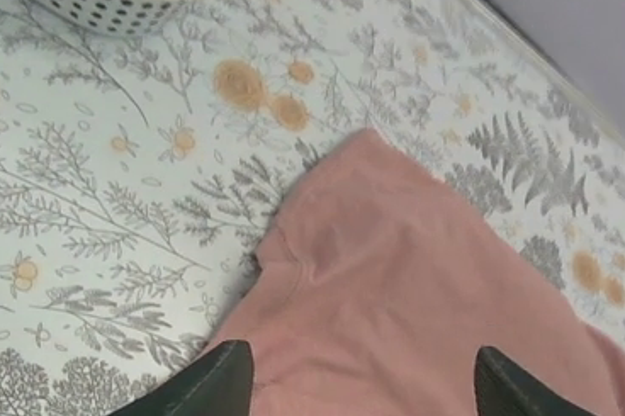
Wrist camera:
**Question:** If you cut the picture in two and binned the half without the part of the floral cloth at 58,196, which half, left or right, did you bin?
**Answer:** right

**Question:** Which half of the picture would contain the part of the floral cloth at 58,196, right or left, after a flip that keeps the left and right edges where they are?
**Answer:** left

